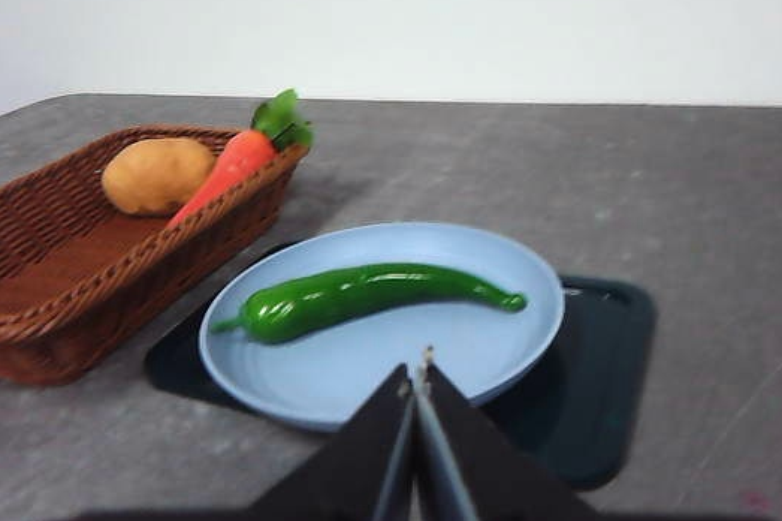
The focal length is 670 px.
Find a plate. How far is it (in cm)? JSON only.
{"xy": [308, 381], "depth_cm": 36.0}
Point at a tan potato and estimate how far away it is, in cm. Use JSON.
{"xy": [153, 177], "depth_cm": 51.6}
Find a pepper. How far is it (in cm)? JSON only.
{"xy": [299, 306], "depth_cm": 38.2}
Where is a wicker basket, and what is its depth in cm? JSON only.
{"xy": [42, 279], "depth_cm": 48.2}
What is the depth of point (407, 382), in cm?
11.9
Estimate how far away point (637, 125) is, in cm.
67.0
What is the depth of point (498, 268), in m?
0.414
